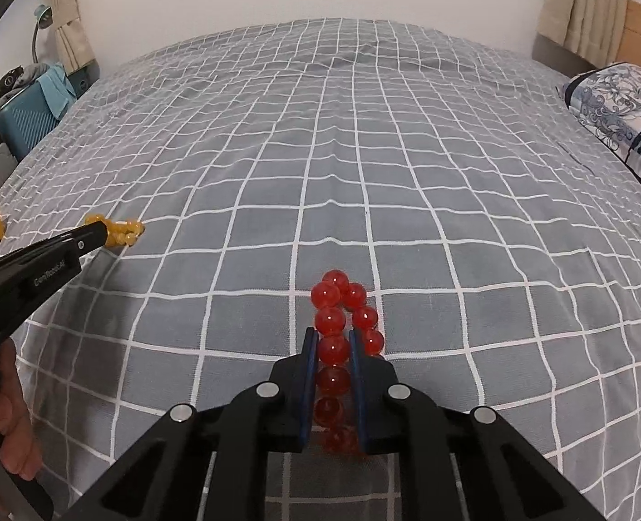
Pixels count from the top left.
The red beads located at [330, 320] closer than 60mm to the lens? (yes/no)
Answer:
No.
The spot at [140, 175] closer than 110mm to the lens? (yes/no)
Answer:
No.
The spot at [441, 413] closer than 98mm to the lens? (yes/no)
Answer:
Yes.
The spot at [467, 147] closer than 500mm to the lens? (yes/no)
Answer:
Yes.
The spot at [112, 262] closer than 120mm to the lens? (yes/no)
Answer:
No.
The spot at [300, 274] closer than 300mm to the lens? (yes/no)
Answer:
Yes.
